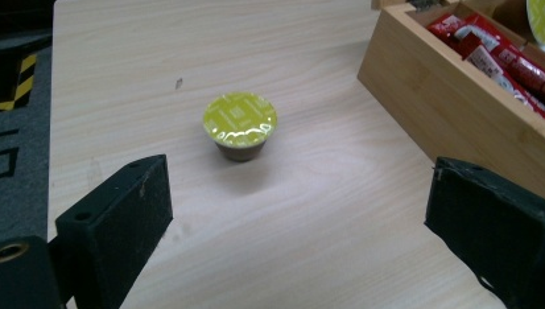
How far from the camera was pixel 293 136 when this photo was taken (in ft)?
0.809

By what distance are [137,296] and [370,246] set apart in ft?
0.489

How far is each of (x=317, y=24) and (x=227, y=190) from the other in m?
0.255

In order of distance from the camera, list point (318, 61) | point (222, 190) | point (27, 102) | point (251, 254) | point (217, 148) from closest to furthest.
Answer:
point (251, 254) → point (222, 190) → point (217, 148) → point (318, 61) → point (27, 102)

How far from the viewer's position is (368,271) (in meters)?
0.184

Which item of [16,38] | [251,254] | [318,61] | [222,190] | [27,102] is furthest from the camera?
[16,38]

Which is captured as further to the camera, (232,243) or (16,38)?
(16,38)

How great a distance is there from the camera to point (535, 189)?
173 mm

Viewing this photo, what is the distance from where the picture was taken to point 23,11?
1.325m

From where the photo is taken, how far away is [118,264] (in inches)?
2.62

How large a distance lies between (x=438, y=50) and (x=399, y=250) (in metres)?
0.145

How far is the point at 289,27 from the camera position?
35.1 centimetres

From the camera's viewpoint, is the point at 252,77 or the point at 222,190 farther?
the point at 252,77

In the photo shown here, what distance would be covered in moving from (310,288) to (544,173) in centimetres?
15.3

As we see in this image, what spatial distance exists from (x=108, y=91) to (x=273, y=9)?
229mm

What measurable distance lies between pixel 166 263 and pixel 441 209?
15.8 centimetres

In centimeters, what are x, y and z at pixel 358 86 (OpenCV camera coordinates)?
(8.7, -6.9, 29.0)

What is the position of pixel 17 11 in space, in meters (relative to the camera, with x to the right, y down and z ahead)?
(-1.176, -0.661, 1.318)

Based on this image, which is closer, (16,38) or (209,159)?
(209,159)

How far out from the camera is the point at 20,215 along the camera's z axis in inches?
33.49

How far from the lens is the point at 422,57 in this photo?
0.219 metres

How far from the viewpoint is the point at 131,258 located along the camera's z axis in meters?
0.072

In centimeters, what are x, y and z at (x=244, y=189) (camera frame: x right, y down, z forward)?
(-2.1, 2.6, 21.4)
